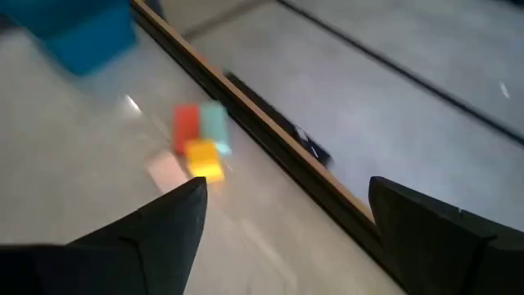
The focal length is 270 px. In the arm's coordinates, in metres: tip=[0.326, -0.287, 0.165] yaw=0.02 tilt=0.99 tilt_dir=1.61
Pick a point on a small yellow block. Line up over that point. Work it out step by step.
Small yellow block: pixel (201, 148)
Spot straight below the gripper: (279, 274)
Gap right in the picture ≈ -0.078 m
Gap up in the picture ≈ 0.114 m
Picture right, in the arm's axes = (cos(yaw), sin(yaw)) = (cos(0.02), sin(0.02)) = (1.000, 0.020)
Picture up, in the arm's axes = (-sin(yaw), cos(yaw)) = (-0.020, 1.000)
Move = gap right × picture right + gap up × picture up = -0.078 × (1.000, 0.020) + 0.114 × (-0.020, 1.000) = (-0.080, 0.112) m
Goal = tip + move = (0.326, -0.287) + (-0.080, 0.112) = (0.246, -0.175) m
Distance to move = √((-0.080)² + 0.112²) = 0.138 m
Lined up before moving (within 0.02 m)? 0.138 ≥ 0.02, so no
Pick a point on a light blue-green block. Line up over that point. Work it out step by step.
Light blue-green block: pixel (214, 114)
Spot straight below the gripper: (279, 274)
Gap right in the picture ≈ -0.072 m
Gap up in the picture ≈ 0.172 m
Picture right, in the arm's axes = (cos(yaw), sin(yaw)) = (cos(0.02), sin(0.02)) = (1.000, 0.020)
Picture up, in the arm's axes = (-sin(yaw), cos(yaw)) = (-0.020, 1.000)
Move = gap right × picture right + gap up × picture up = -0.072 × (1.000, 0.020) + 0.172 × (-0.020, 1.000) = (-0.075, 0.171) m
Goal = tip + move = (0.326, -0.287) + (-0.075, 0.171) = (0.251, -0.116) m
Distance to move = √((-0.075)² + 0.171²) = 0.187 m
Lined up before moving (within 0.02 m)? 0.187 ≥ 0.02, so no
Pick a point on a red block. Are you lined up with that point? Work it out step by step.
Red block: pixel (186, 120)
Spot straight below the gripper: (279, 274)
Gap right in the picture ≈ -0.105 m
Gap up in the picture ≈ 0.165 m
Picture right, in the arm's axes = (cos(yaw), sin(yaw)) = (cos(0.02), sin(0.02)) = (1.000, 0.020)
Picture up, in the arm's axes = (-sin(yaw), cos(yaw)) = (-0.020, 1.000)
Move = gap right × picture right + gap up × picture up = -0.105 × (1.000, 0.020) + 0.165 × (-0.020, 1.000) = (-0.108, 0.163) m
Goal = tip + move = (0.326, -0.287) + (-0.108, 0.163) = (0.218, -0.124) m
Distance to move = √((-0.108)² + 0.163²) = 0.196 m
Lined up (within 0.02 m)? 0.196 ≥ 0.02, so no
